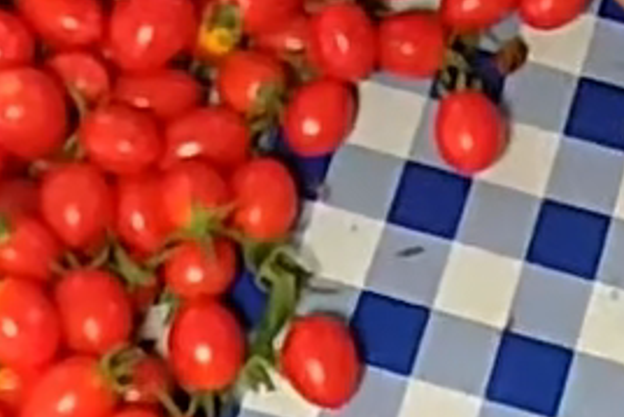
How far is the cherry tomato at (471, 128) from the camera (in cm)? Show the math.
Endpoints: (470, 89), (470, 177)
True span ≈ 3.0 cm
Span in the image = 177 - 89 = 88 px
Focal length ≈ 1520 px
Distance = focal length * true span / span in the image = 1520 * 3.0 / 88 = 51.8 cm
